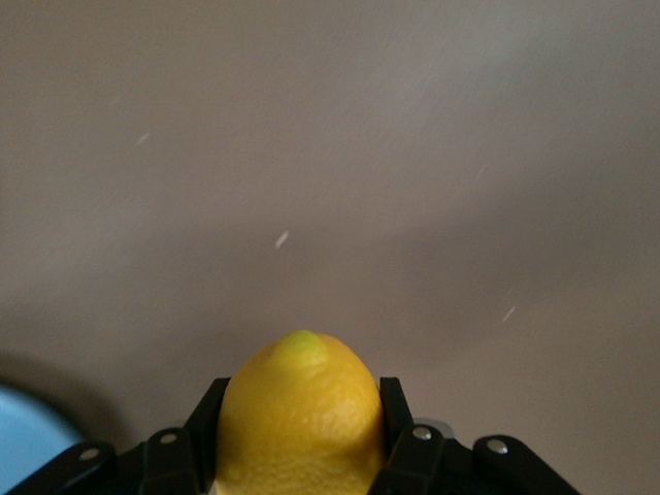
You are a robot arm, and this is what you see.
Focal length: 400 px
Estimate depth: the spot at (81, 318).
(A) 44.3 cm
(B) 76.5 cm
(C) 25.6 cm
(C)
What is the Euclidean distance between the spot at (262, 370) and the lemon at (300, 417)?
2.2 cm
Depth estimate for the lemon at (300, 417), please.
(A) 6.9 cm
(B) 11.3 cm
(B)
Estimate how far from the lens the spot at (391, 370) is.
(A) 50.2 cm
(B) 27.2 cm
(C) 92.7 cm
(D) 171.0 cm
(B)
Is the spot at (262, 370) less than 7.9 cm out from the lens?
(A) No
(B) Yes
(A)
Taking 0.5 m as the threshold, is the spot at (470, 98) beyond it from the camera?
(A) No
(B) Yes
(A)
